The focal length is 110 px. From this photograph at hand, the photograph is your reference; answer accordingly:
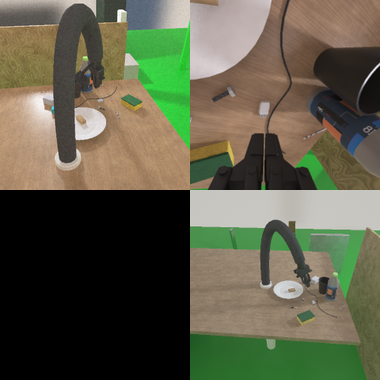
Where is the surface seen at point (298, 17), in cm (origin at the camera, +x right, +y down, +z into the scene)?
(1.7, -11.4, 16.8)

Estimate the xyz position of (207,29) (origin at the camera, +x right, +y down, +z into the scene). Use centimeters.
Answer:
(-9.7, -8.1, 12.4)

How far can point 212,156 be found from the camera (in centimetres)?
18.9

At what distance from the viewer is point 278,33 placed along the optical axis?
0.167 metres

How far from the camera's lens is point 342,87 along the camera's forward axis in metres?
0.161

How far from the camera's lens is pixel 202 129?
0.613ft

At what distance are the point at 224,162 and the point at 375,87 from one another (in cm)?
29.1

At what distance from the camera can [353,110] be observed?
0.189 m

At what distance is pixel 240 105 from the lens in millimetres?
197

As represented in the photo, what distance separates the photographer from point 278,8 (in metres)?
0.152

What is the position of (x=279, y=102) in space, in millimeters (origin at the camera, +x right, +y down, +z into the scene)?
(-14, 15, 226)

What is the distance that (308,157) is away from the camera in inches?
83.28

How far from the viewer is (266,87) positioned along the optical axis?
0.201 meters
